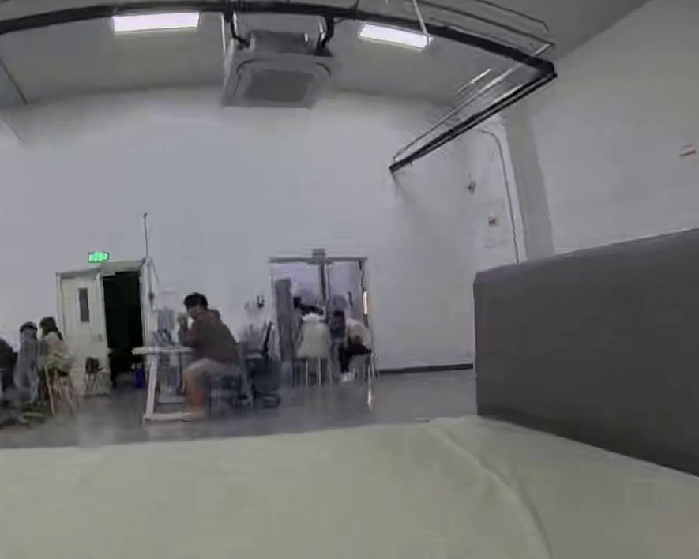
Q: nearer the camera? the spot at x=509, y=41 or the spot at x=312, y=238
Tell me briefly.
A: The spot at x=509, y=41 is in front.
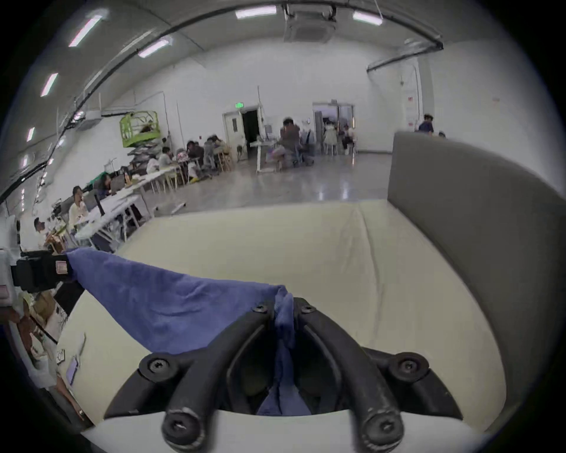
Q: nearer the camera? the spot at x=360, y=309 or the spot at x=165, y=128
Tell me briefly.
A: The spot at x=360, y=309 is in front.
